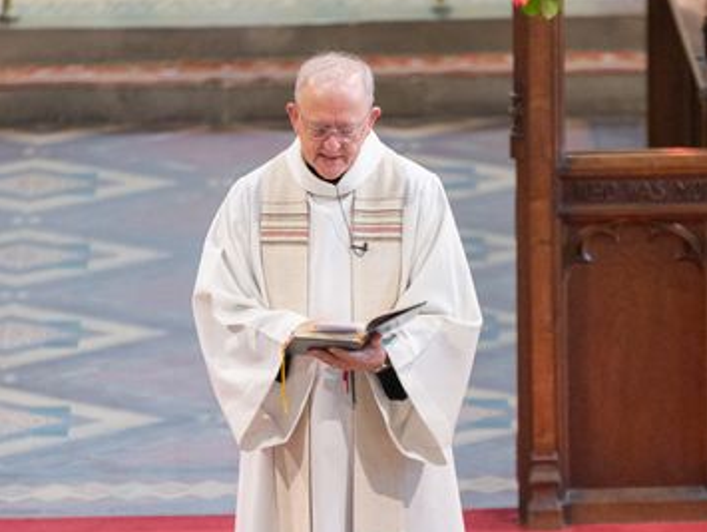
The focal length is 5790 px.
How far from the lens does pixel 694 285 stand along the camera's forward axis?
19.2 meters

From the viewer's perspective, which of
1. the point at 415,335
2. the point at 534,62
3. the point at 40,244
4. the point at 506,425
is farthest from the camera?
the point at 40,244

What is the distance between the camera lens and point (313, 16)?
34.5 metres

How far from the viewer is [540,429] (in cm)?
1903

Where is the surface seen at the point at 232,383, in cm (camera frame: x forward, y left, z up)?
(1422, 30, -29)

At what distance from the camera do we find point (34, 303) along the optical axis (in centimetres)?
2550

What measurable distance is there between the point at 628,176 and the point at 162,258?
820 cm

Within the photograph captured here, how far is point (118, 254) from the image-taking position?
88.8 ft

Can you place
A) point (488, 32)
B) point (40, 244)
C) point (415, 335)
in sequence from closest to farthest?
point (415, 335) → point (40, 244) → point (488, 32)

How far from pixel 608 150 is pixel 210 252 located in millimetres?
5001

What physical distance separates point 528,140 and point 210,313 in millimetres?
4600

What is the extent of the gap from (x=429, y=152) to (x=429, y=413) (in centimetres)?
1651

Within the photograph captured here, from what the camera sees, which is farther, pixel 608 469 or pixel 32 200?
pixel 32 200

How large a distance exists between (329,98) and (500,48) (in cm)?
1995

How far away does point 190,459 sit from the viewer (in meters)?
21.3

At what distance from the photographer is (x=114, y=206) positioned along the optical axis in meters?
28.7

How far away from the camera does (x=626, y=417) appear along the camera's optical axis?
1929 cm

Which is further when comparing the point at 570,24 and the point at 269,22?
the point at 269,22

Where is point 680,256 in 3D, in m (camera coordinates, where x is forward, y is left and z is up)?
(19.14, -1.08, 0.03)

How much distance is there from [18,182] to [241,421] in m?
15.6

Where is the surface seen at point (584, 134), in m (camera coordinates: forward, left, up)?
(23.99, -0.96, 0.54)

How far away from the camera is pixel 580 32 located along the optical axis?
86.3ft
